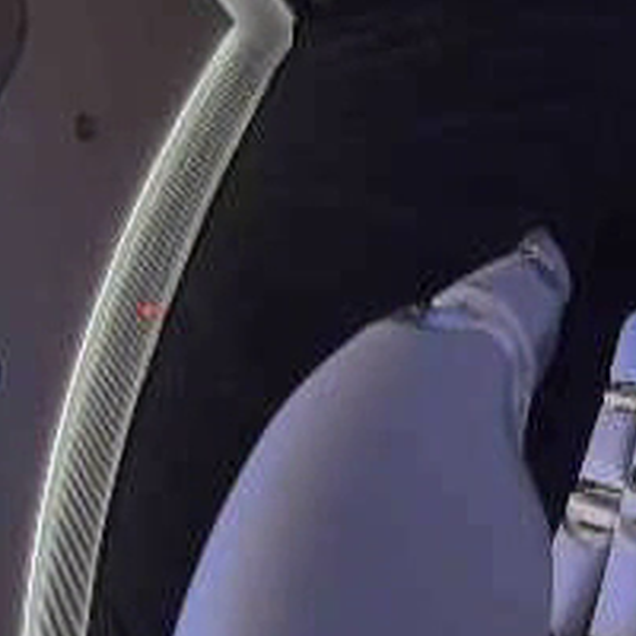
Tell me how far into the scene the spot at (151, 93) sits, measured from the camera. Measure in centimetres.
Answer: 141.7 cm.
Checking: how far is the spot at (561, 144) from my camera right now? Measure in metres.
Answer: 0.696 m.
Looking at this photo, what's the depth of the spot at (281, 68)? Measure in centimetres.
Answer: 161.0 cm.
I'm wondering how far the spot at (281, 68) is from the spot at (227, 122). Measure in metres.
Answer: 0.276 m.
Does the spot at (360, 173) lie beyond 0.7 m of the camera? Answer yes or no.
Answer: Yes.
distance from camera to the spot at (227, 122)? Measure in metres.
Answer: 1.524 m.
